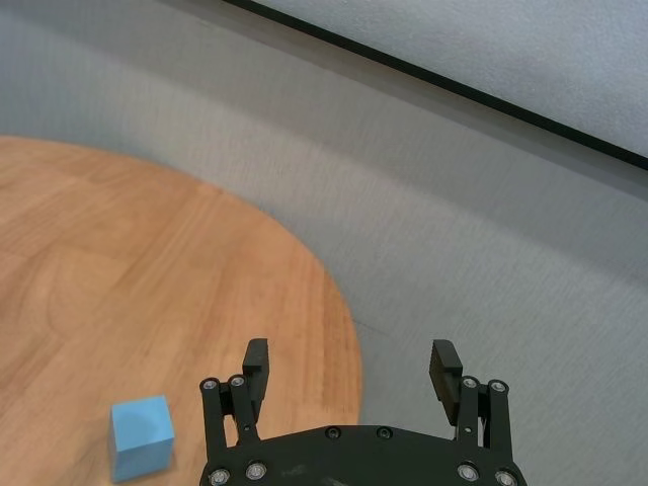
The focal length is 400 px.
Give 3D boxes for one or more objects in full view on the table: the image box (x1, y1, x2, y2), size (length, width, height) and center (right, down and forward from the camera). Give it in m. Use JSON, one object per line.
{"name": "blue cube", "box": [109, 396, 174, 482], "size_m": [0.031, 0.031, 0.031], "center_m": [-0.109, 0.116, 0.231]}

